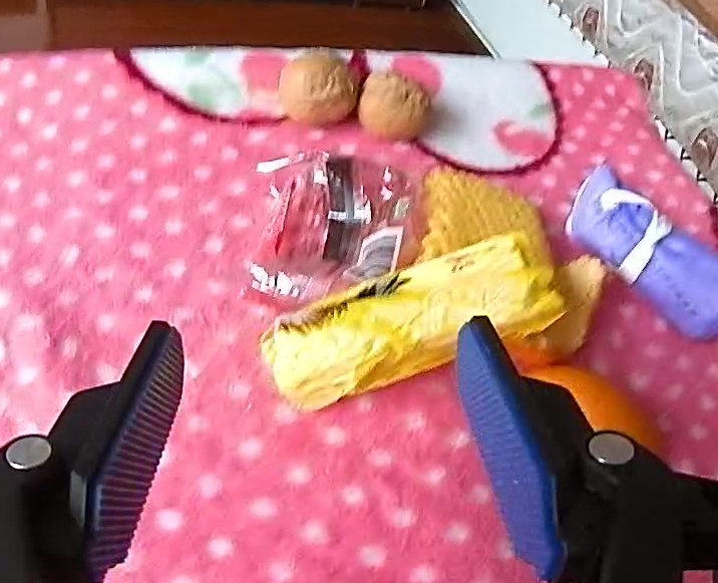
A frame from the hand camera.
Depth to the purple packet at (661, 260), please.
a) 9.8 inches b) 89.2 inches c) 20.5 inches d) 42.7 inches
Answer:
a)
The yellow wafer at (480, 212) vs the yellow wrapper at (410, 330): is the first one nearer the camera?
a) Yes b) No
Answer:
b)
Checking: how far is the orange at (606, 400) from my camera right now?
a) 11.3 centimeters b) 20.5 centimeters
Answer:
b)
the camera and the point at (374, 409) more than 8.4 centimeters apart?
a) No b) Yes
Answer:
b)
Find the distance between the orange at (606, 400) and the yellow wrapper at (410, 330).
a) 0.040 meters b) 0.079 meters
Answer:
b)
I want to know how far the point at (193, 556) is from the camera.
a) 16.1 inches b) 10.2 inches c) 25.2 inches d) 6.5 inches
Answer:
d)
